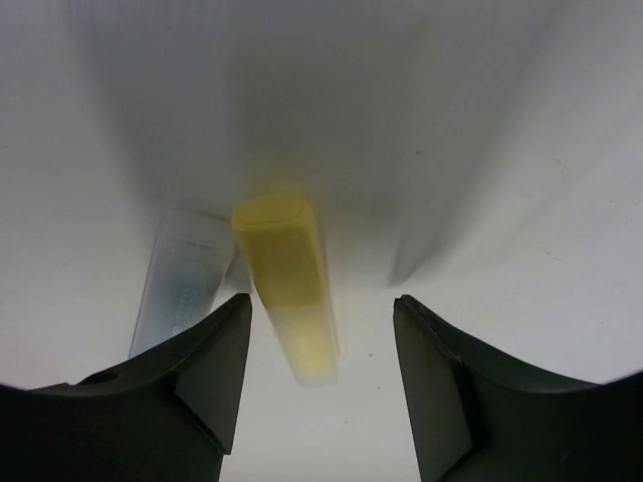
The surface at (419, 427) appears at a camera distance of 11.1 centimetres.
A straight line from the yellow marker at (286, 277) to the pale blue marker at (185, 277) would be 3.7 centimetres long.
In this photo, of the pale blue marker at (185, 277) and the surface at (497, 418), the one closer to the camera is the surface at (497, 418).
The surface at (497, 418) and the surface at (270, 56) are 8.6 centimetres apart.
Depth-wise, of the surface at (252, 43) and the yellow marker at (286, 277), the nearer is the surface at (252, 43).
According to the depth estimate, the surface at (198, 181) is 11.4 centimetres from the camera.
